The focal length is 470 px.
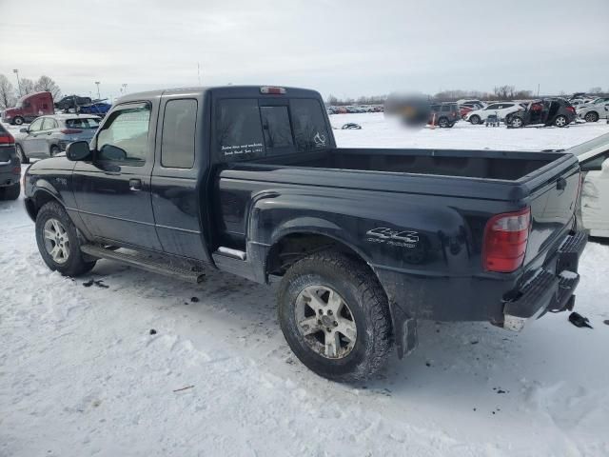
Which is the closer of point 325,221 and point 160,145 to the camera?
point 325,221

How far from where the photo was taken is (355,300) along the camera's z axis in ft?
9.76

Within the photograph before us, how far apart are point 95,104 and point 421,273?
30207mm

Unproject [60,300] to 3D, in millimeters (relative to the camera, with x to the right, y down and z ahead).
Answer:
(-2409, 709, 4617)

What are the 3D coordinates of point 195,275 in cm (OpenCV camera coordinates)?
(-92, 40, 394)

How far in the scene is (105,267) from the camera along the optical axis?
5609 mm

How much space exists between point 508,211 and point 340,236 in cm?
99

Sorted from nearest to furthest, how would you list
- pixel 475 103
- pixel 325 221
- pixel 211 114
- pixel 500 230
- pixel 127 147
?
pixel 500 230 < pixel 325 221 < pixel 211 114 < pixel 127 147 < pixel 475 103

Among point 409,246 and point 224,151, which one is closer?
point 409,246

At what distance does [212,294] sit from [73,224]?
1.73 metres

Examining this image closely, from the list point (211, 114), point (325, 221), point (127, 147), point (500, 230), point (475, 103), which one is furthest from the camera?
point (475, 103)

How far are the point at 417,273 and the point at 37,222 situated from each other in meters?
4.60

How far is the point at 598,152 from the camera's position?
226 inches

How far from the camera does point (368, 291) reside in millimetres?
2947

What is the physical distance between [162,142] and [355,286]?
84.5 inches

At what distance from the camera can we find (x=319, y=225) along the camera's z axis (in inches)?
119

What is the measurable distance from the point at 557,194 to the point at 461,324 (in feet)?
4.66

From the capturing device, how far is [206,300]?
461cm

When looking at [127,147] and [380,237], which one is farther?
[127,147]

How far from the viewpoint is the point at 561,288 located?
10.1 ft

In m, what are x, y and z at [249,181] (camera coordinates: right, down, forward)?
(-0.40, -0.35, 3.43)

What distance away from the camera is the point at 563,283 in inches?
123

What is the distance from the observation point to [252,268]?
354cm
